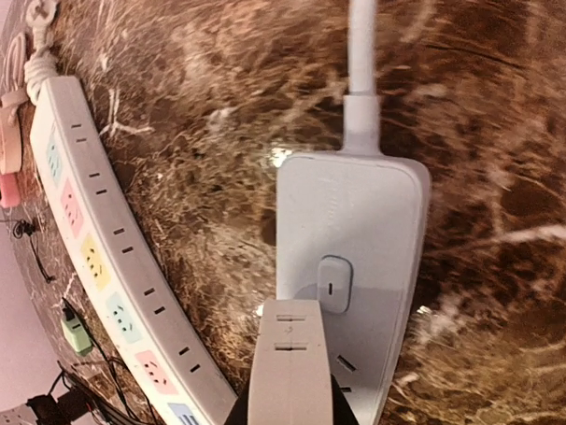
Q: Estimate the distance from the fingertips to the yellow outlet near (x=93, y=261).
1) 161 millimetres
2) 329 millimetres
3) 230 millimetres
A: 1
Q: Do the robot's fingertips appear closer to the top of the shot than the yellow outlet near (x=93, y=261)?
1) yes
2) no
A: 2
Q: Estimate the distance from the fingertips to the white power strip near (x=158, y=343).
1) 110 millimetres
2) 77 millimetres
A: 1
